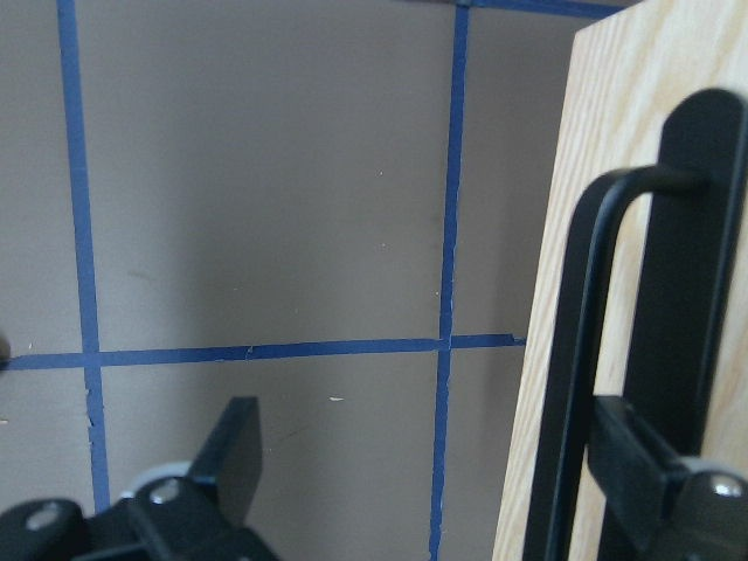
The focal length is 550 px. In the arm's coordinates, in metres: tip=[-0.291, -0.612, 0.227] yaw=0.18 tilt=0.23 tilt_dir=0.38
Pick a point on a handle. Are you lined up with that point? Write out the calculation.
Handle: pixel (573, 352)
Where the gripper would land: (333, 285)
Offset right in the picture ≈ 0.032 m
Offset up in the picture ≈ 0.024 m, after correcting for the viewing angle (in raw pixels, the point is below the landing spot)
Picture right, in the arm's axes = (cos(yaw), sin(yaw)) = (cos(0.18), sin(0.18)) = (0.984, 0.179)
Picture up, in the arm's axes = (-sin(yaw), cos(yaw)) = (-0.179, 0.984)
Move = offset right × picture right + offset up × picture up = 0.032 × (0.984, 0.179) + 0.024 × (-0.179, 0.984) = (0.027, 0.029) m
Goal = tip + move = (-0.291, -0.612) + (0.027, 0.029) = (-0.264, -0.583) m
Distance to move = √(0.027² + 0.029²) = 0.040 m
Lined up (within 0.02 m)? 0.040 ≥ 0.02, so no
